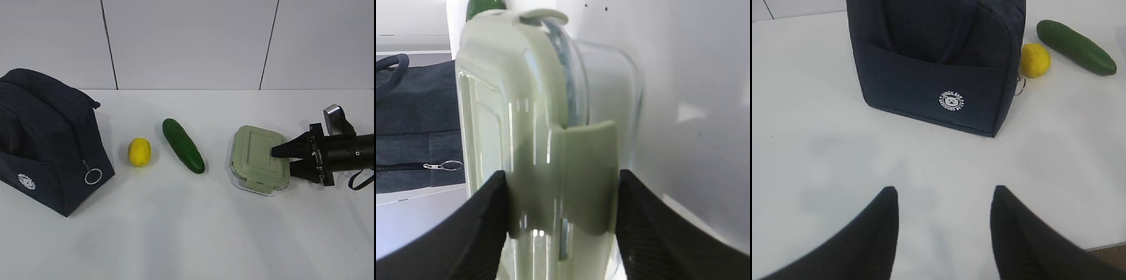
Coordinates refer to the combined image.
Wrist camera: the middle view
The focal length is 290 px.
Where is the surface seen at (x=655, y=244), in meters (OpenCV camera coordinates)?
(0.023, 0.029, 0.072)

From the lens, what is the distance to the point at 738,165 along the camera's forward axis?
0.292ft

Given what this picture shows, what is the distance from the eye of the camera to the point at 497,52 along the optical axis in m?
0.105

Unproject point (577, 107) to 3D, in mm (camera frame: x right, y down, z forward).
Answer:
(5, -7, 95)

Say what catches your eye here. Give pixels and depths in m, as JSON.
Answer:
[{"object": "box", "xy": [539, 117], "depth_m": 0.090}]

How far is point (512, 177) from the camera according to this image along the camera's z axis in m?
0.102

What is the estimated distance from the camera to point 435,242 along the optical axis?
70 mm

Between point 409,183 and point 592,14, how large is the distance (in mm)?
380

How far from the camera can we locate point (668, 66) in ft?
0.360

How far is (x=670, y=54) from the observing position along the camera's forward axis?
108 mm

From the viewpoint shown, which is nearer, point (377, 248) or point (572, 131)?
point (572, 131)

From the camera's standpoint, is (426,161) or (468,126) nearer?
(468,126)

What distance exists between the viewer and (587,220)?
98 millimetres

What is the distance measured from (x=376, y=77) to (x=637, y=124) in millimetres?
474

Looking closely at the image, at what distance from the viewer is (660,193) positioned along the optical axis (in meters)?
0.122

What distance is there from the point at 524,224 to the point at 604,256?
32 mm

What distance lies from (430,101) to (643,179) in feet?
1.218

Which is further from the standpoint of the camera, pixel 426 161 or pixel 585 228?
pixel 426 161
